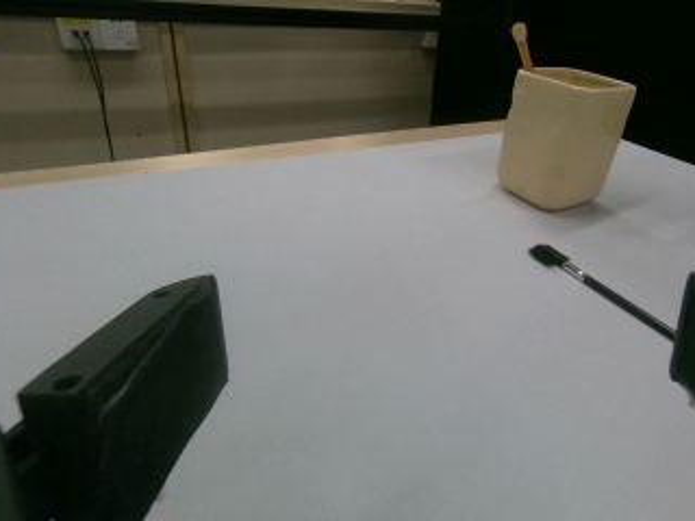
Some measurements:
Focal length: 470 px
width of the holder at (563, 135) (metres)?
The holder at (563, 135): about 0.100 m.
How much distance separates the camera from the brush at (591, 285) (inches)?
Estimated at 12.9 in.
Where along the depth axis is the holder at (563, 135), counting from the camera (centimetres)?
38.9 cm from the camera.
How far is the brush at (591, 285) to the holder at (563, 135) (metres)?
Straight line: 0.135 m.
